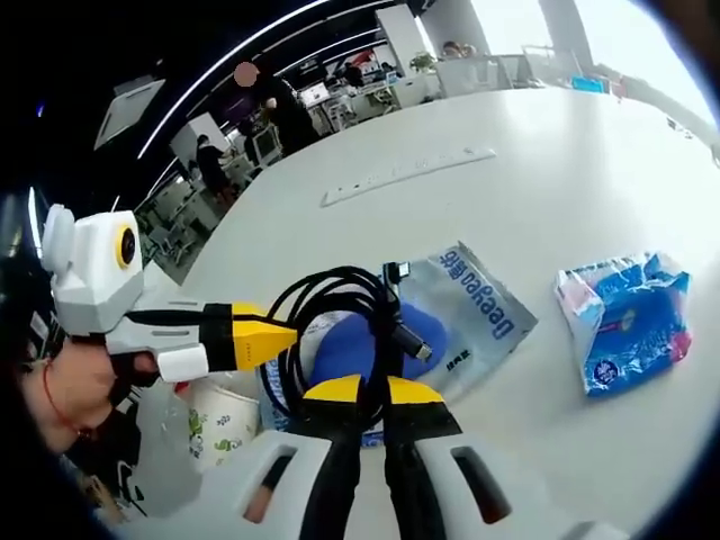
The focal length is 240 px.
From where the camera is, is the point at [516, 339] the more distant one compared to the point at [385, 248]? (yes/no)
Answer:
no
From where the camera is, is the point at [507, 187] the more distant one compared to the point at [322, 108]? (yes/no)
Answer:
no
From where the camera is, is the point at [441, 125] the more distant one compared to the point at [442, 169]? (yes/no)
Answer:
yes
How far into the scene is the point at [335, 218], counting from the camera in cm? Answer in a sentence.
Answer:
The point at [335, 218] sits about 33.6 cm away.
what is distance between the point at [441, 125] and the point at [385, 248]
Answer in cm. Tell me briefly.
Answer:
Roughly 41.2 cm in a straight line.
